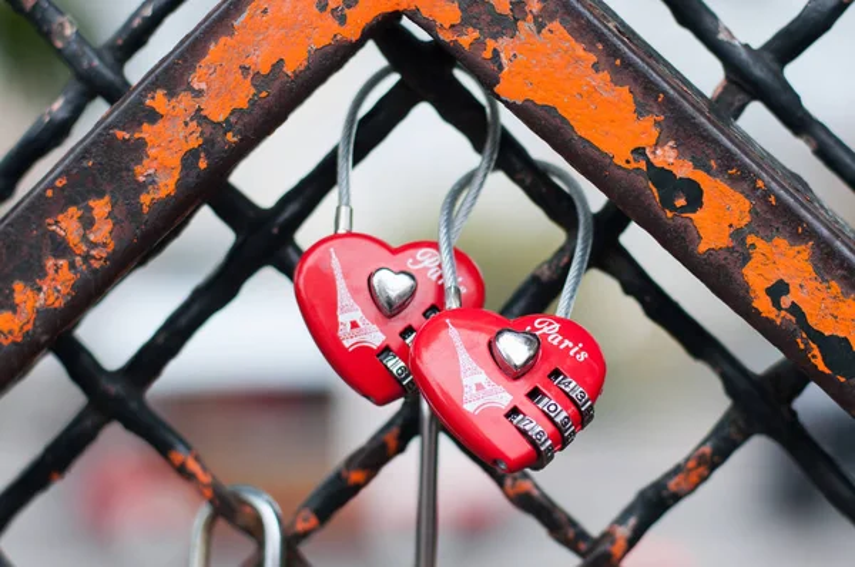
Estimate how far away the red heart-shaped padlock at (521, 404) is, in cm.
43.1
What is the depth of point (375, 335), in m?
0.451
